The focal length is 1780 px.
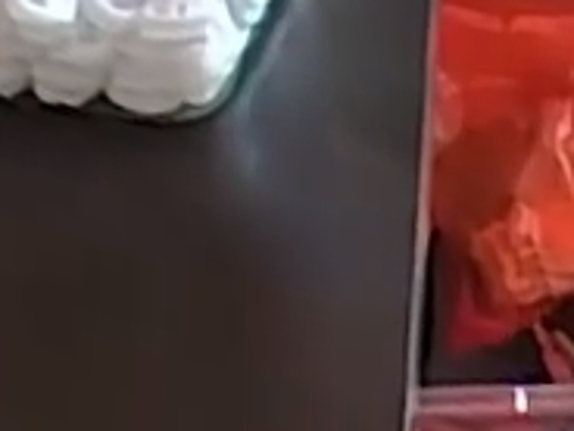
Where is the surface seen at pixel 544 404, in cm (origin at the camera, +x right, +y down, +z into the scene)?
(8.2, 6.0, 56.7)

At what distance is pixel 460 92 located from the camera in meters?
0.805

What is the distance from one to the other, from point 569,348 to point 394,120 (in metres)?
0.325

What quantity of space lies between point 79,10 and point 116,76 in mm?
20

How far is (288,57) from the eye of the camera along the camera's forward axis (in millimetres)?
495

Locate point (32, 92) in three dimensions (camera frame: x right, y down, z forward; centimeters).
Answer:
(-6.8, -3.3, 48.3)

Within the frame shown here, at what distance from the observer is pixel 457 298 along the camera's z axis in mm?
793

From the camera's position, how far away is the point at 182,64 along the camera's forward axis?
461mm

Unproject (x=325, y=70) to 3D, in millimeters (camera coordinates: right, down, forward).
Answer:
(11, -40, 487)

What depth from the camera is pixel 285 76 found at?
19.27 inches

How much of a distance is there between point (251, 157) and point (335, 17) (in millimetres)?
49

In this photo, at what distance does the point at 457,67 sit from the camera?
0.795 m

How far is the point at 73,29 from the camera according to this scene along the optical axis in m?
0.461

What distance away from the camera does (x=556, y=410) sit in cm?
56.6

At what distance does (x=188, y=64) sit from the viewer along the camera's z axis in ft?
1.513
